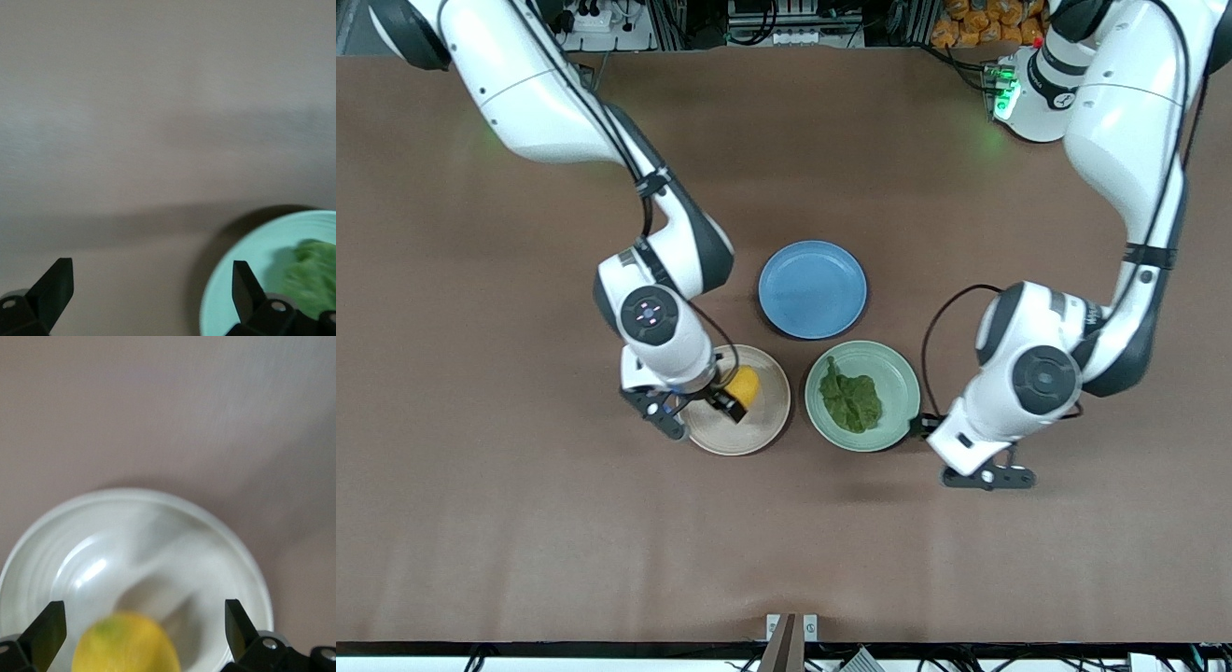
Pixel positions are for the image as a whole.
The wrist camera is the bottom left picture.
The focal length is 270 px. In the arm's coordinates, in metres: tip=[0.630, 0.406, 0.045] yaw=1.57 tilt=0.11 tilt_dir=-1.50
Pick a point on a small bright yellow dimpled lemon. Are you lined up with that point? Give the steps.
Small bright yellow dimpled lemon: at (126, 642)
Spot straight below the gripper: (154, 579)
Error right in the picture ≈ -0.013 m
Error up in the picture ≈ -0.028 m
Picture right, in the arm's axes = (cos(yaw), sin(yaw)) = (cos(1.57), sin(1.57)) = (0.001, 1.000)
Picture up, in the arm's axes = (-sin(yaw), cos(yaw)) = (-1.000, 0.001)
Move = error right * picture right + error up * picture up = -0.013 * (0.001, 1.000) + (-0.028) * (-1.000, 0.001) = (0.028, -0.013) m
New position = tip + move = (0.630, 0.406) + (0.028, -0.013) = (0.658, 0.393) m
Length of the move = sqrt(0.028^2 + (-0.013)^2) = 0.031 m
Lined up (within 0.02 m)? 0.031 >= 0.02, so no
